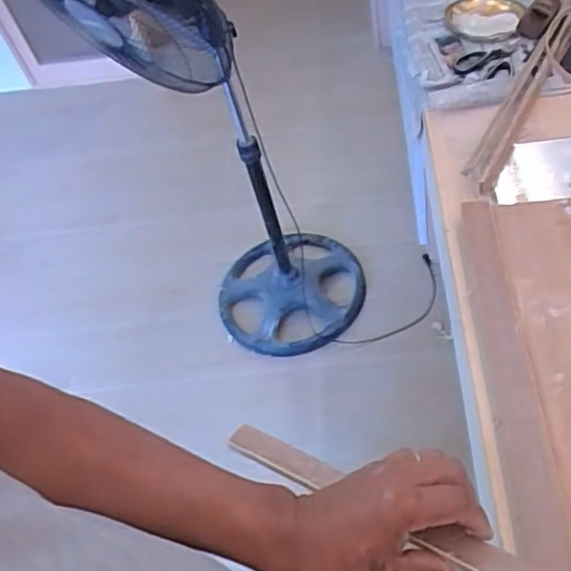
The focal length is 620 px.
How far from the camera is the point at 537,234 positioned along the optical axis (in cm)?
72.7

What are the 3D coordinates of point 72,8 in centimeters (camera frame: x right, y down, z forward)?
(-33.8, -44.9, 103.4)

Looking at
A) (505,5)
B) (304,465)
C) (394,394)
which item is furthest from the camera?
(394,394)

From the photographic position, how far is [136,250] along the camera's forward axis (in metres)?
2.13

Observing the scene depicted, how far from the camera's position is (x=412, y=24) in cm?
110.8

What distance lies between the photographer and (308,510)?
443 mm

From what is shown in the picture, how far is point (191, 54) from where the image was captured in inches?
44.14

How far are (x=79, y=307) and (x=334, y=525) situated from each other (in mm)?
1676

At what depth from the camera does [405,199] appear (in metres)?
2.01

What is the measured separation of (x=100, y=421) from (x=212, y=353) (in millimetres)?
1292

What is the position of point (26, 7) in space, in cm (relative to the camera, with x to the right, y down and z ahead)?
(-94.8, -104.3, 241.1)

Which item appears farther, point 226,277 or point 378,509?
point 226,277

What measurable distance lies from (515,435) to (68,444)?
15.37 inches

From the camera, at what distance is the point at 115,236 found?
2.19 meters

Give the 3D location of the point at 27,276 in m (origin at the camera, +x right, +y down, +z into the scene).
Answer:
(-0.775, -0.041, 2.086)

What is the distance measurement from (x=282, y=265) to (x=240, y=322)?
19.1cm

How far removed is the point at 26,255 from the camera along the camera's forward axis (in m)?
2.14

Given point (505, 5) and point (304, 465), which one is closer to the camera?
point (304, 465)

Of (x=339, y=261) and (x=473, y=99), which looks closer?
(x=473, y=99)

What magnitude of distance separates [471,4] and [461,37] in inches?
4.48

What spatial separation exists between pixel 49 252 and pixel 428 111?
5.077 ft

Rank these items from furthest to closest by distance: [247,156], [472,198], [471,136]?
1. [247,156]
2. [471,136]
3. [472,198]

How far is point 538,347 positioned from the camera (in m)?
0.64
